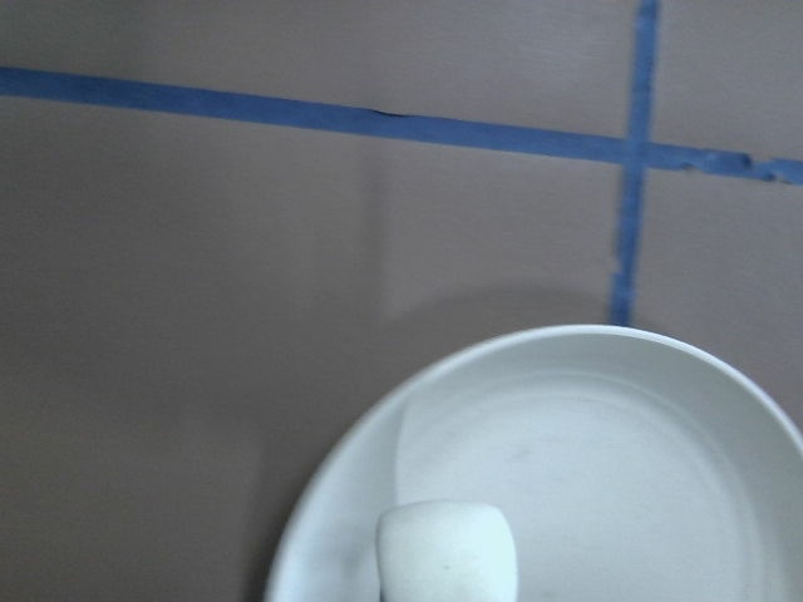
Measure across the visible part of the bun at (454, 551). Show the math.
True size ≈ 3.9 cm
Endpoints: (378, 551), (515, 551)
Apparent size = 515 - 378 = 137 px
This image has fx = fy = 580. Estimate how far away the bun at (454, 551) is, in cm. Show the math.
Depth = focal length × true size / apparent size = 580 × 3.9 / 137 = 16.5 cm
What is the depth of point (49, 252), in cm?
20.8
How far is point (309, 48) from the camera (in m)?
0.219
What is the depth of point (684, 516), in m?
0.231
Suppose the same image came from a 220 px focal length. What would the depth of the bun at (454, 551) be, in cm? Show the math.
Depth = focal length × true size / apparent size = 220 × 3.9 / 137 = 6.3 cm
